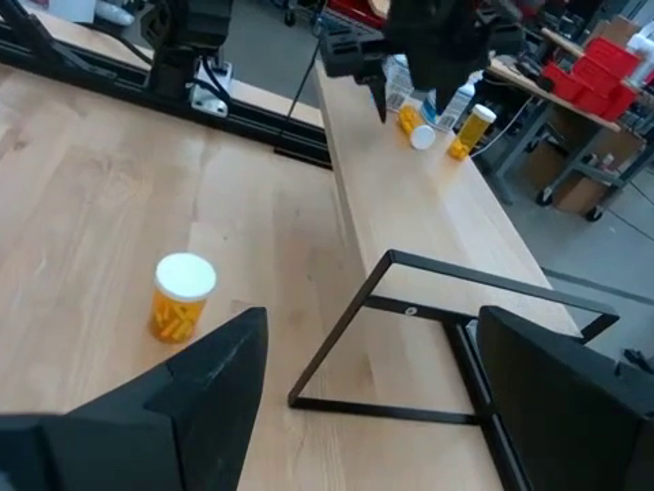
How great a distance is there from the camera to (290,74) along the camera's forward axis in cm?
323.1

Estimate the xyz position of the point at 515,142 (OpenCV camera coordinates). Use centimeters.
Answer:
(143.6, -78.3, 333.2)

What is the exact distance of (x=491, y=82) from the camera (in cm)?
296.0

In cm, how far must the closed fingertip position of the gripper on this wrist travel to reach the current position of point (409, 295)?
18.8

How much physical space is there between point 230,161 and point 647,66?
3.250 metres

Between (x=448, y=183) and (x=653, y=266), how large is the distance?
3.918 m

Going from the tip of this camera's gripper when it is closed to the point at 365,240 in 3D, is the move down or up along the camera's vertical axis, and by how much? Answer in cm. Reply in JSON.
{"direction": "up", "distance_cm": 2.3}

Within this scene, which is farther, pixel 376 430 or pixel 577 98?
pixel 577 98

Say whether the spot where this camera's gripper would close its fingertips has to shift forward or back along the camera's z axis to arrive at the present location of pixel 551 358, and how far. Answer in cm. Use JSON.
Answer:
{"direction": "back", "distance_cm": 3.3}

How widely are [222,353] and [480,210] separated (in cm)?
40.3

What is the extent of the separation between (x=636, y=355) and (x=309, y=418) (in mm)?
2607

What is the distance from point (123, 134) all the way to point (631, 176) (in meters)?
3.923

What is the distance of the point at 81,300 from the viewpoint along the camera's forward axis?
35.7 centimetres

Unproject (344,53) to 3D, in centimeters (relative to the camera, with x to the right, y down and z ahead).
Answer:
(1.5, -17.0, 39.1)

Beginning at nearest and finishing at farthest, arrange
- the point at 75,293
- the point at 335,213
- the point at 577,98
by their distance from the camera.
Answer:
the point at 75,293, the point at 335,213, the point at 577,98

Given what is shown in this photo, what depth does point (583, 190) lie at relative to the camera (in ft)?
11.436

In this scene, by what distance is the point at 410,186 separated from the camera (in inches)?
16.32

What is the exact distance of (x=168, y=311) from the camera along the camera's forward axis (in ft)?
1.106

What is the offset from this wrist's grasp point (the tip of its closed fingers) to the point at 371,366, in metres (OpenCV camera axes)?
(0.033, 0.099, 0.322)

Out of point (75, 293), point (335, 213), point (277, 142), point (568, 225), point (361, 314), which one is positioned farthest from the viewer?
point (568, 225)

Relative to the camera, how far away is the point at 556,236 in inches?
123.52

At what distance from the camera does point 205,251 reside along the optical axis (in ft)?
1.484

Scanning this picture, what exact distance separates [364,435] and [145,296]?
8.83 inches

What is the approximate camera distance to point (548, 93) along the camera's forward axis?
105.47 inches

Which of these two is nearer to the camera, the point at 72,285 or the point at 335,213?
the point at 72,285

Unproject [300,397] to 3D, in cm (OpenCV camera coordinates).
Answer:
(-2.2, 12.7, 36.8)

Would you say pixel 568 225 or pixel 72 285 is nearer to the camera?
pixel 72 285
